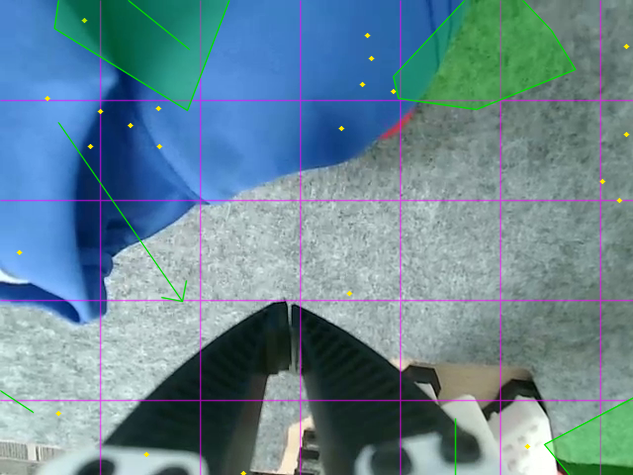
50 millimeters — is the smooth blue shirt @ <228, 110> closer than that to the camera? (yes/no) no
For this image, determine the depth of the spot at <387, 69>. 119 millimeters
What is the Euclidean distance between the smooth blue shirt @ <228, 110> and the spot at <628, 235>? 183 millimeters
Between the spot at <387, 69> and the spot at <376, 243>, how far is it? 88 millimeters
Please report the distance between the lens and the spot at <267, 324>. 120 millimeters
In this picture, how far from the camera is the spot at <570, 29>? 162 millimeters
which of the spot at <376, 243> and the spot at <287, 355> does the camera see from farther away the spot at <376, 243>
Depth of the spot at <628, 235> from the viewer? 196 millimeters
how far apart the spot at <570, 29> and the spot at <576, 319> 129 millimeters
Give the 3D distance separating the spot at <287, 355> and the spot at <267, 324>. 10 millimeters
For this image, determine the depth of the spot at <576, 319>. 213 millimeters
